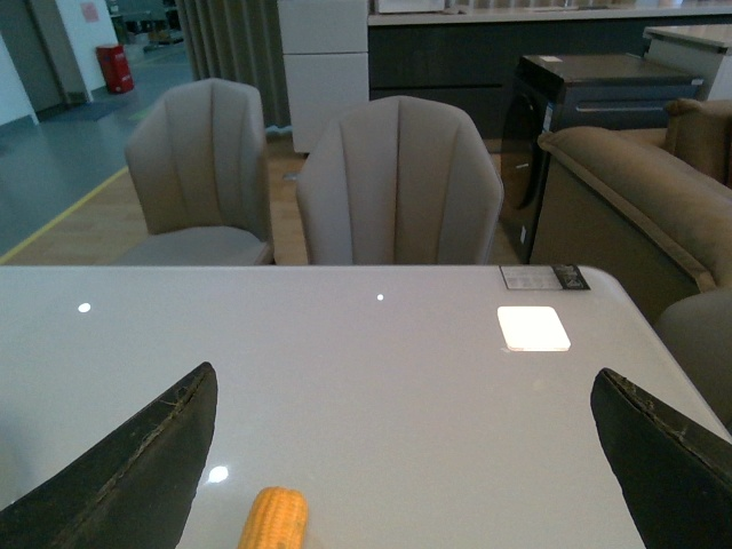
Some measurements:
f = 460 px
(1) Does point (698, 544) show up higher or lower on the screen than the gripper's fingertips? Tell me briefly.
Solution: Point (698, 544) is lower in the image.
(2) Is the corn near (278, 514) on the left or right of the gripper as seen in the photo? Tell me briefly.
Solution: Left.
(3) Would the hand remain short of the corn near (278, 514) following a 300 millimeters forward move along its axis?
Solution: No
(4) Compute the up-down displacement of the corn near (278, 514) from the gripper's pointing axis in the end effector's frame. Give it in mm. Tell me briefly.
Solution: Should be 283 millimeters down.
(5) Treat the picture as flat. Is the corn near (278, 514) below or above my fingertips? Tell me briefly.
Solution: In the picture, the corn near (278, 514) is below the fingertips.
